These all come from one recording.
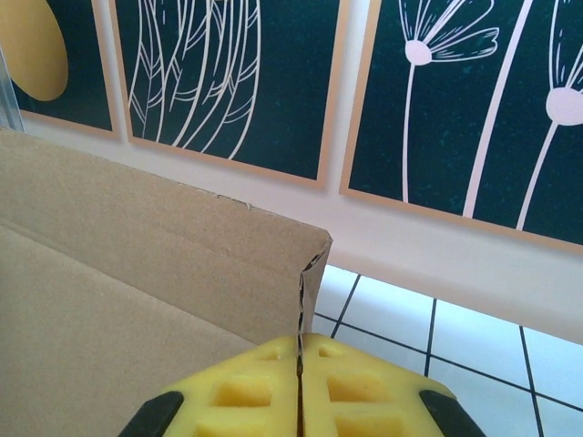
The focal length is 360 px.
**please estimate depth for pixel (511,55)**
13.2 inches.

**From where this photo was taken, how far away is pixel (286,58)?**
16.5 inches.

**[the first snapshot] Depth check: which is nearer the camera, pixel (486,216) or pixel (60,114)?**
Pixel (486,216).

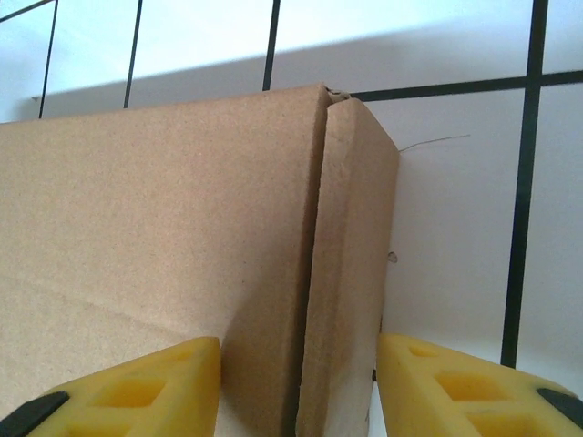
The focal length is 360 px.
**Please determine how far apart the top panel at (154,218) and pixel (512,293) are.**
4.5 inches.

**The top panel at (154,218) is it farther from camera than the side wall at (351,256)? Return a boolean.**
True

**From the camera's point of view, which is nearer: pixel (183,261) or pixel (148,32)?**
Pixel (183,261).

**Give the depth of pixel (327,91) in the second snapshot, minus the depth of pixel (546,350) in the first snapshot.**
-12.0 inches.

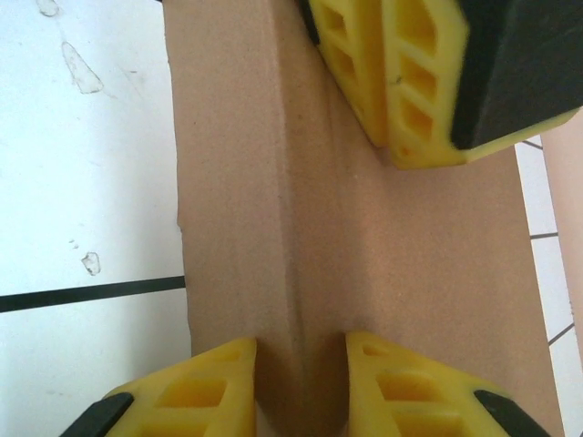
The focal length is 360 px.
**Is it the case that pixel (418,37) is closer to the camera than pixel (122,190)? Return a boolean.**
True

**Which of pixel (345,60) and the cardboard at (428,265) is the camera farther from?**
The cardboard at (428,265).

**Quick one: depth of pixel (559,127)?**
16.1 inches.

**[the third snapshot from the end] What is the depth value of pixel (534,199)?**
15.0 inches.

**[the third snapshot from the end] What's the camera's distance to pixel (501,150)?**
14.7 inches.

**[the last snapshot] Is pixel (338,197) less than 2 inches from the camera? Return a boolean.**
False

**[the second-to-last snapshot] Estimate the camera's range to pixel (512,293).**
4.2 inches.

